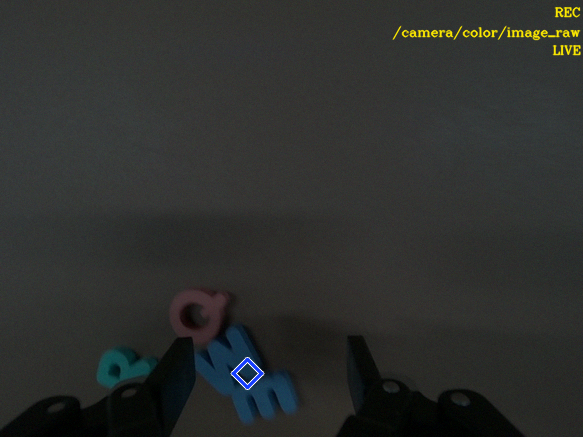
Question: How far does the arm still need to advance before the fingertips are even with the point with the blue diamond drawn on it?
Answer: 38 millimetres

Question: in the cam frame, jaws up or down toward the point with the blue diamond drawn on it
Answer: down

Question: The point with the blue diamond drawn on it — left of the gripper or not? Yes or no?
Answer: yes

